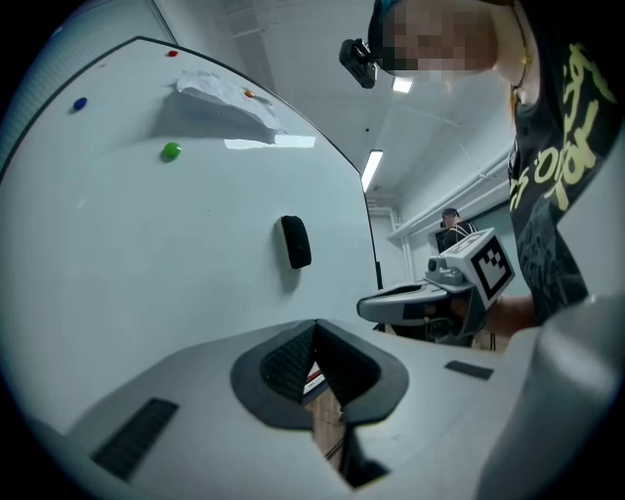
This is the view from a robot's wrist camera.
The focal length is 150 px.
The scene depth at the eraser at pixel column 296, row 240 is 29 cm.
Looking at the spot at column 395, row 148 and the spot at column 354, row 270, what sits nearer the lens is the spot at column 354, row 270.
Of the spot at column 191, row 181 and the spot at column 400, row 156, the camera is closer to the spot at column 191, row 181.
The depth of the spot at column 311, row 328 is 9 cm.
